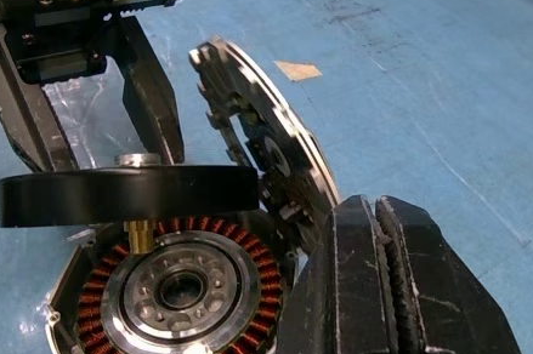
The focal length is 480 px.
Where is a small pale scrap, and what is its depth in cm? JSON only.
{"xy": [298, 69], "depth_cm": 35.3}
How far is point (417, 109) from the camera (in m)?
0.331
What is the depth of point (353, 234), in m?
0.080
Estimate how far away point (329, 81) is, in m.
0.345
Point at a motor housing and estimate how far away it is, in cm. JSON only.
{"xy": [177, 301], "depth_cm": 18.1}
